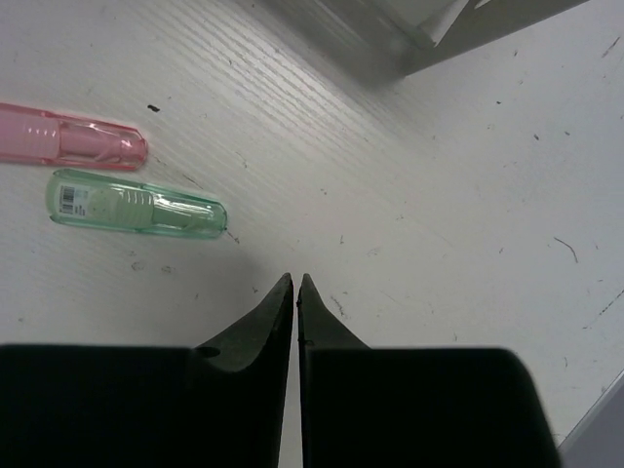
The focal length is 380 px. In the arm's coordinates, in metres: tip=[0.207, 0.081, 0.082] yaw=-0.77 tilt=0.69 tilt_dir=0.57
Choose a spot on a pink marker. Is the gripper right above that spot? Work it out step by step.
Pink marker: at (35, 136)
Going straight down, the gripper lands at: (278, 241)
Offset right in the picture ≈ -0.115 m
Offset up in the picture ≈ 0.057 m
Picture right, in the arm's axes = (cos(yaw), sin(yaw)) = (cos(-0.77), sin(-0.77)) = (0.718, -0.696)
Picture up, in the arm's axes = (-sin(yaw), cos(yaw)) = (0.696, 0.718)
Move = offset right * picture right + offset up * picture up = -0.115 * (0.718, -0.696) + 0.057 * (0.696, 0.718) = (-0.043, 0.121) m
Goal = tip + move = (0.207, 0.081) + (-0.043, 0.121) = (0.164, 0.202) m
Length of the move = sqrt((-0.043)^2 + 0.121^2) = 0.128 m
Lined up (within 0.02 m)? 0.128 >= 0.02, so no
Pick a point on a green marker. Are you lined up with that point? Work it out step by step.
Green marker: at (81, 199)
Going straight down, the gripper lands at: (278, 241)
Offset right in the picture ≈ -0.096 m
Offset up in the picture ≈ 0.028 m
Picture right, in the arm's axes = (cos(yaw), sin(yaw)) = (cos(-0.77), sin(-0.77)) = (0.718, -0.696)
Picture up, in the arm's axes = (-sin(yaw), cos(yaw)) = (0.696, 0.718)
Move = offset right * picture right + offset up * picture up = -0.096 * (0.718, -0.696) + 0.028 * (0.696, 0.718) = (-0.049, 0.087) m
Goal = tip + move = (0.207, 0.081) + (-0.049, 0.087) = (0.158, 0.168) m
Length of the move = sqrt((-0.049)^2 + 0.087^2) = 0.100 m
Lined up (within 0.02 m)? 0.100 >= 0.02, so no
